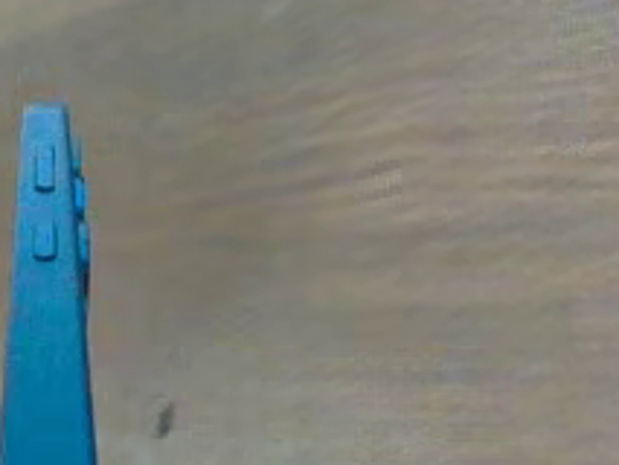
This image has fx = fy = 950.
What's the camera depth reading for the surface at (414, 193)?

~32.2 cm

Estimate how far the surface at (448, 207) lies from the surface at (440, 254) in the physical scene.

~1.5 cm

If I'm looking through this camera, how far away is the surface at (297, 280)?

~33.4 cm

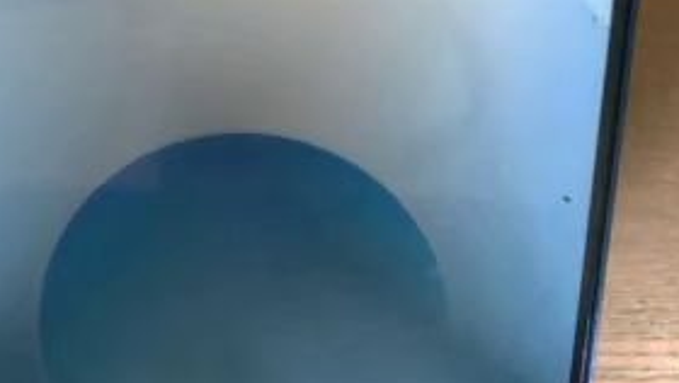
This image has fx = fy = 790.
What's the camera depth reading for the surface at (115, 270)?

~8.0 cm

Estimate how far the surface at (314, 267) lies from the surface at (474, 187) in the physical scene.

~1.8 cm

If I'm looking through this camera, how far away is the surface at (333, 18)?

~7.5 cm

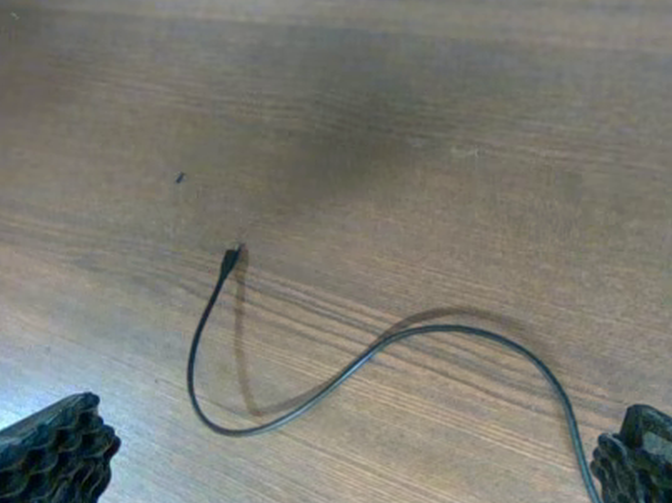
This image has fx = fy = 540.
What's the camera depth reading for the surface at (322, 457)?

~37.6 cm

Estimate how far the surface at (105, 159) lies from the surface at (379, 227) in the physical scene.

~29.4 cm

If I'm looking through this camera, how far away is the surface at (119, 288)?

~47.9 cm

